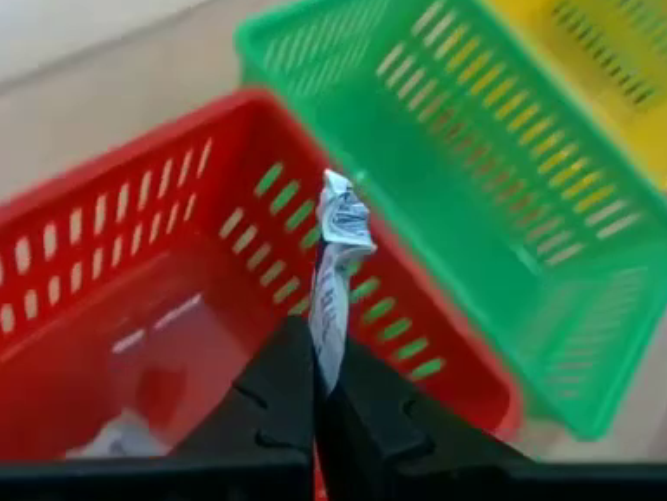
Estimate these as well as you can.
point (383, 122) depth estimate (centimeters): 25
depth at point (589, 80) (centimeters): 35
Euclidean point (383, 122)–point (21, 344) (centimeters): 17
